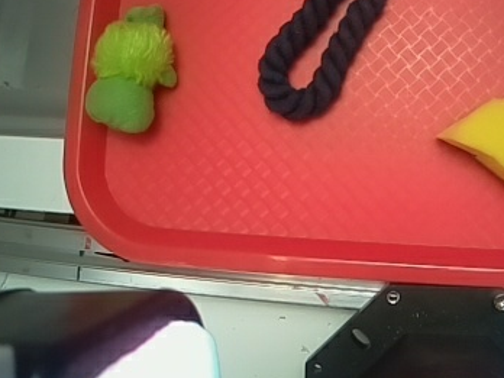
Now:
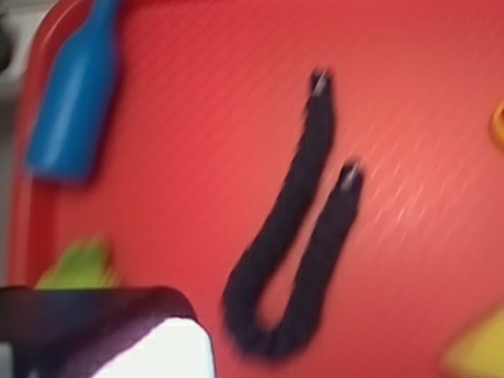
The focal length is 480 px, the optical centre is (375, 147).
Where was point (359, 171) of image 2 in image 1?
out of view
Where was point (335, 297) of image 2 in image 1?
[355, 76]
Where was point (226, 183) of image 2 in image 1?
out of view
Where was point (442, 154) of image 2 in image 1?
out of view
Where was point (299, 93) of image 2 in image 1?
out of view
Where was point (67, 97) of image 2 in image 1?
out of view
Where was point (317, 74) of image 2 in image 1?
out of view
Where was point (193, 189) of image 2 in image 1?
out of view
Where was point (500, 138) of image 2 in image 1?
out of view
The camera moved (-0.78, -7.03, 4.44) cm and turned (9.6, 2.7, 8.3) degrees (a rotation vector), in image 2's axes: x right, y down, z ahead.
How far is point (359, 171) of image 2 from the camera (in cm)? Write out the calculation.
In image 1: out of view, so can't triangulate
Estimated depth ≈ 26.3 cm
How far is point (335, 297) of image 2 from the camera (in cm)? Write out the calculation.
In image 1: (355, 76)
Lens distortion: small
Without the rotation = (355, 76) rotated by (-9.6, -2.7, -8.3) degrees = (328, 162)
Parallax in y = 162 − 297 = -135 px
Pixels from centre = 162 − 147 = 15 px
Depth = (focal length × move down − pixels from centre × move ahead) ÷ parallax = (480 × (-7.03) − 15 × 4.44) ÷ (-135) = (-3374.4 − 66.6) ÷ (-135) = -3441 ÷ (-135) = 25.5 cm
